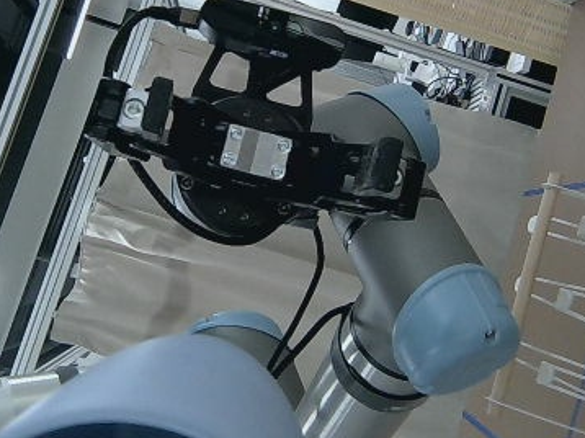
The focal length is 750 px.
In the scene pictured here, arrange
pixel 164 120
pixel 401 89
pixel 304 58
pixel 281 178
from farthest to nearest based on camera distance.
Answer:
pixel 401 89, pixel 304 58, pixel 281 178, pixel 164 120

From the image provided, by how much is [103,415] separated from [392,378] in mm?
452

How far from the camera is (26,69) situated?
4.320 ft

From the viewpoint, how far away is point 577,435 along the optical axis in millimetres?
943

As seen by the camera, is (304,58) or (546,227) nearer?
(304,58)

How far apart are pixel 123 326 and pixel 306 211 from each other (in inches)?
60.95

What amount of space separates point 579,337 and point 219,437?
96.7cm

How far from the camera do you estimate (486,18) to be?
1.84 metres

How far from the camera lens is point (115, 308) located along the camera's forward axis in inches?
74.61

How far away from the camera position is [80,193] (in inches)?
74.46

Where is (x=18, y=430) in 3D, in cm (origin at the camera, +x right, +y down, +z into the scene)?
(-5.0, 3.8, 13.9)

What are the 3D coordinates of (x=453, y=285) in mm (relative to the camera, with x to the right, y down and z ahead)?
(104, 42, 500)

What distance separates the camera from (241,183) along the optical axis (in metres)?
0.38

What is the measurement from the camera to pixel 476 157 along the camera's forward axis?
6.181ft

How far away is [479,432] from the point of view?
1246 millimetres

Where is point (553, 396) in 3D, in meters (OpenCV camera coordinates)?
(0.338, 0.229, 1.024)

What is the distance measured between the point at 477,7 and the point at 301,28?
154.0 centimetres

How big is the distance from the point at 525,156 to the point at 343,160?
163.5 centimetres

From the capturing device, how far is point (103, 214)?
190.0 cm

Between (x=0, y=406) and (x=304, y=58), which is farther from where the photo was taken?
(x=0, y=406)

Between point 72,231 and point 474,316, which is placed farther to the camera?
point 72,231

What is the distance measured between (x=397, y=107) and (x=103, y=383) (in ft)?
1.41

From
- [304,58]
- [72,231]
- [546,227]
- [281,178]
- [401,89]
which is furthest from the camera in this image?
[72,231]
